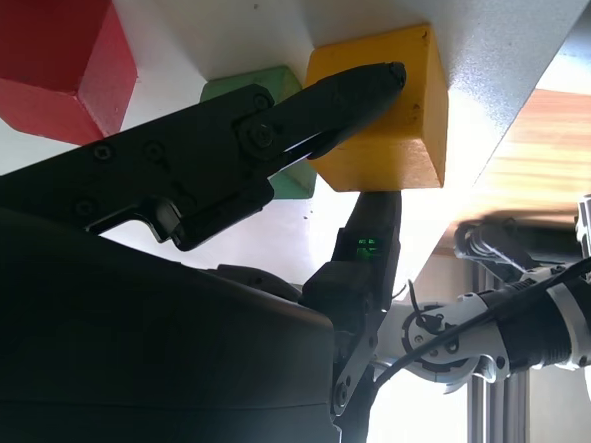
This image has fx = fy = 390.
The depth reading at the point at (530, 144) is 98 cm.
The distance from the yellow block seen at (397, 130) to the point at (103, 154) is 9 cm.
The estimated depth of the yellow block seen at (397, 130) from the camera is 13 cm.
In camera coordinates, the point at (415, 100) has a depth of 13 cm.
